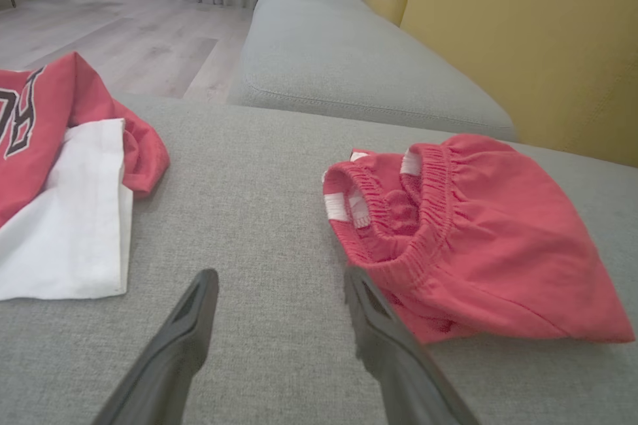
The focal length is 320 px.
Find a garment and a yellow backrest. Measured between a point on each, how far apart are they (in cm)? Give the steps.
Garment: pixel (455, 221), depth ≈ 16.5 cm
Yellow backrest: pixel (583, 64), depth ≈ 51.8 cm
Difference across the image ≈ 52.7 cm
Depth difference = 51.8 - 16.5 = 35.3 cm
Total distance = √(difference across the image² + depth difference²) = √(52.7² + 35.3²) = 63.4 cm
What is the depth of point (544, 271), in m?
0.16
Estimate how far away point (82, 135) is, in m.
0.21
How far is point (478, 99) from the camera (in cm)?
61.8
